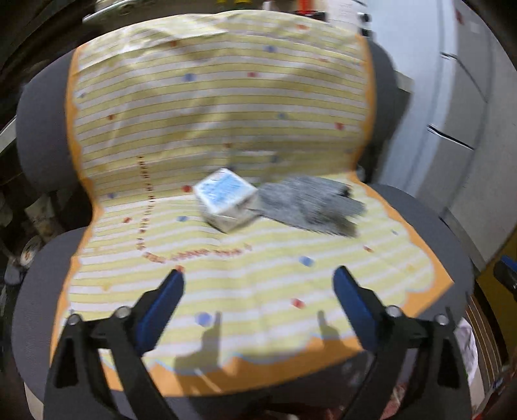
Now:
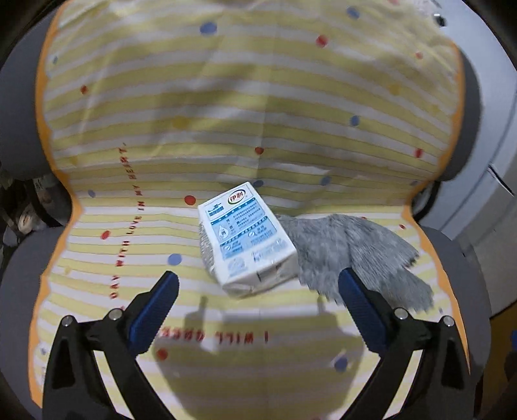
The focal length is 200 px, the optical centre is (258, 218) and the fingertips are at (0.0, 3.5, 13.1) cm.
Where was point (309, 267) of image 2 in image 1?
[271, 208]
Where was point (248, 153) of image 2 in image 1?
[222, 148]
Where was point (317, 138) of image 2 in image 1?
[261, 131]
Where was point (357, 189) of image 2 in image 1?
[301, 162]
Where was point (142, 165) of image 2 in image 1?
[153, 166]
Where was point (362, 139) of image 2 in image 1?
[290, 125]
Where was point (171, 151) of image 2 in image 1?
[173, 154]
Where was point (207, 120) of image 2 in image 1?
[195, 132]
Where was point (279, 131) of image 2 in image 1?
[237, 131]
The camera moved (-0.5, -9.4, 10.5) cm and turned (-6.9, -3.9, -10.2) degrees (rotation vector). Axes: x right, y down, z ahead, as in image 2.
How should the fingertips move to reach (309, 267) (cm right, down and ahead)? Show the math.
Same point in image 1: (271, 208)
Lens distortion: small
With the camera's turn undone = (271, 208) rotated by (6.9, 3.9, 10.2) degrees = (289, 187)
Disparity in y = 187 - 267 = -80 px
Pixels from centre = 187 - 218 = -31 px
Depth = (focal length × move down - pixels from centre × move ahead) / disparity = (200 × (-9.4) - (-31) × 10.5) / (-80) = (-1880 - (-325.5)) / (-80) = -1554.5 / (-80) = 19.4 cm
Right of the camera ≈ 5.3 cm
Down from the camera ≈ 5.0 cm
From the fingertips = (right, down, depth) - fingertips = (5.3, 5.0, 19.4) - (0.0, 3.5, 13.1) = (5.3, 1.5, 6.3) cm
Between the fingers? no
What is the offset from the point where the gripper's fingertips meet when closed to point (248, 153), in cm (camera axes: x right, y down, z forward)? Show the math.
Same point in image 1: (222, 148)
Lens distortion: too large to triangulate
Estimated depth ≈ 19.6 cm
Right of the camera = (x - centre x) × depth / focal length = (248 - 258) × 19.6 / 200 = -1.0 cm
Down from the camera = (y - centre y) × depth / focal length = (153 - 218) × 19.6 / 200 = -6.4 cm
From the fingertips = (right, down, depth) - fingertips = (-1.0, -6.4, 19.6) - (0.0, 3.5, 13.1) = (-1.0, -9.9, 6.5) cm
Between the fingers? no
